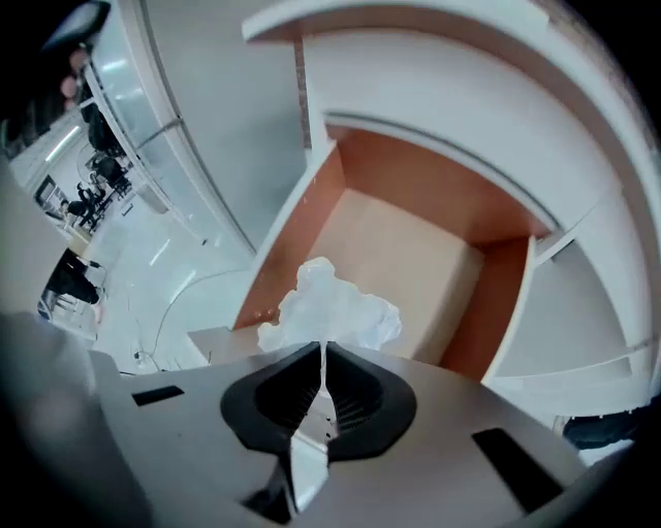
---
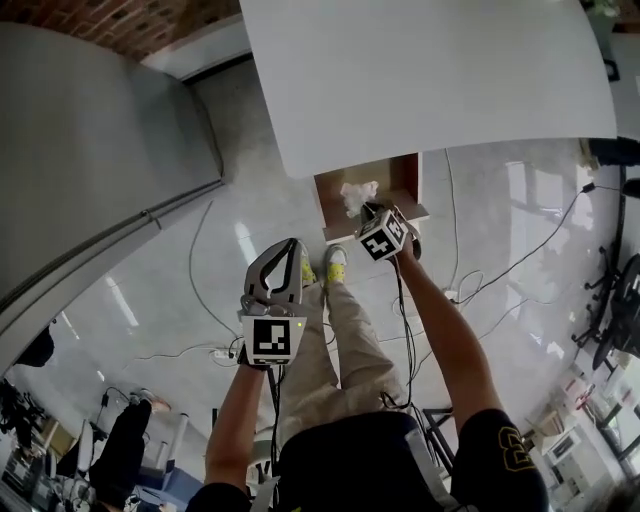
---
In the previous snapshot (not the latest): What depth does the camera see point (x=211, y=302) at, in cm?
45.4 centimetres
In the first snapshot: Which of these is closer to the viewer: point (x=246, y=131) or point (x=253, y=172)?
point (x=246, y=131)
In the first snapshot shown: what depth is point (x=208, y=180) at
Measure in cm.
32.8 centimetres
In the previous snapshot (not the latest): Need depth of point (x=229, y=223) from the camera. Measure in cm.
46.1 centimetres
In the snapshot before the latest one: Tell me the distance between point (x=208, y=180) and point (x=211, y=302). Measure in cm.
38.9 centimetres
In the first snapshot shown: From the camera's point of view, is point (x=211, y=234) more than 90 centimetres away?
no
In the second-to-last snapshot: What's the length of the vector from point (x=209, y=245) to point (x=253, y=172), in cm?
32.0 centimetres
